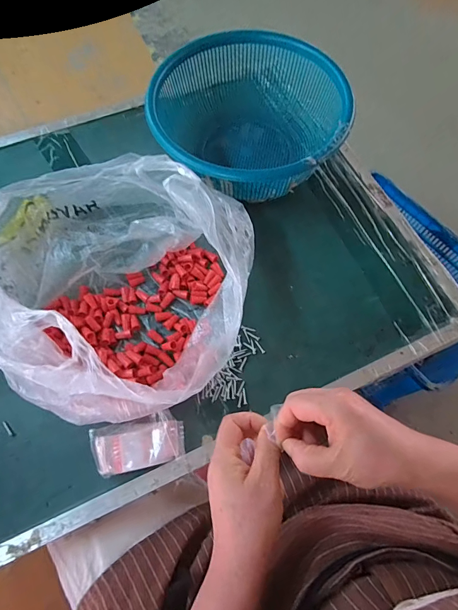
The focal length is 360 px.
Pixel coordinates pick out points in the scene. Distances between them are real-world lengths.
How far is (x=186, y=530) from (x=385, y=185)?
107.2 cm

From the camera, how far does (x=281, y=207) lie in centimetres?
54.4

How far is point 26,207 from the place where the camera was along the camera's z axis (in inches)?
18.32

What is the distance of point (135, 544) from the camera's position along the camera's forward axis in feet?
1.336

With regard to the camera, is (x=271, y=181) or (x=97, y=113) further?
(x=97, y=113)

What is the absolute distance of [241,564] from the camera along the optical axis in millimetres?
266

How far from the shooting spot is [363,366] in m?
0.464

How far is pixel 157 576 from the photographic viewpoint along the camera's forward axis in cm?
37.8

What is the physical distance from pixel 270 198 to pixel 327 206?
0.318 feet

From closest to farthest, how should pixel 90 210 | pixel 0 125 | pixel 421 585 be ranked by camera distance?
1. pixel 421 585
2. pixel 90 210
3. pixel 0 125

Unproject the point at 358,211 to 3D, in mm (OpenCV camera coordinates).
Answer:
(203, -147, 557)

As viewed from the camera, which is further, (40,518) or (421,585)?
(40,518)

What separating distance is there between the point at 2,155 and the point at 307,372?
601 millimetres

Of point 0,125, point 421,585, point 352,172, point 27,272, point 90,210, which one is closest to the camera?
point 421,585

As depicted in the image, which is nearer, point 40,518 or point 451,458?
point 451,458

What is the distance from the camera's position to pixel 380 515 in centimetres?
36.1

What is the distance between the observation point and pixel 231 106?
601 mm

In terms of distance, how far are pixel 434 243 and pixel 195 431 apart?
0.999 metres

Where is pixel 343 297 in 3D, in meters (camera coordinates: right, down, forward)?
(0.161, -0.010, 0.499)

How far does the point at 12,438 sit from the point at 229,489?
0.291 metres

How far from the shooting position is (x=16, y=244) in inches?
18.07

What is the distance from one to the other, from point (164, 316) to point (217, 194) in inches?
6.98

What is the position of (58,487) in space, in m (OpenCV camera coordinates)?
(-0.195, 0.209, 0.406)
